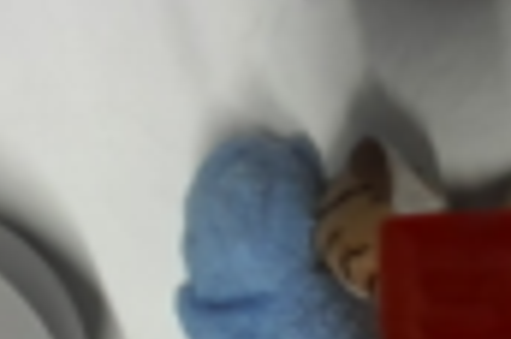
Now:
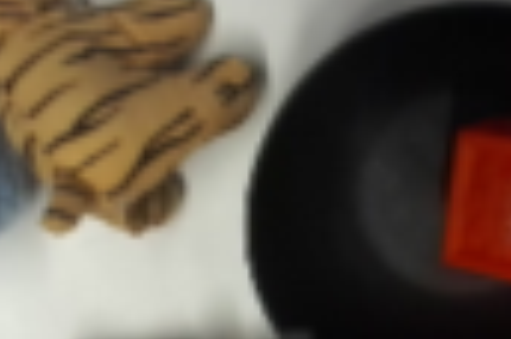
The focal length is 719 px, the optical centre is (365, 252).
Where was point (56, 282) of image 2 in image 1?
out of view
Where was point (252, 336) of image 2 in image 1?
out of view
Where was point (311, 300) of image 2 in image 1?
out of view
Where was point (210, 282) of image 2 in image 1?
out of view
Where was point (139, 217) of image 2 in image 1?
out of view
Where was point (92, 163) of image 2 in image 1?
out of view
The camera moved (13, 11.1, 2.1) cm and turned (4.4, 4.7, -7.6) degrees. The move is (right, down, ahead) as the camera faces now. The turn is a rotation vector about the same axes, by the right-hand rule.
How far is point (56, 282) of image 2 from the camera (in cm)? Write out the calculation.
Match in image 1: out of view, so can't triangulate
Estimated depth ≈ 35.1 cm
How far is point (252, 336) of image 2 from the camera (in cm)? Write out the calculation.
Match in image 1: out of view, so can't triangulate
Estimated depth ≈ 35.6 cm
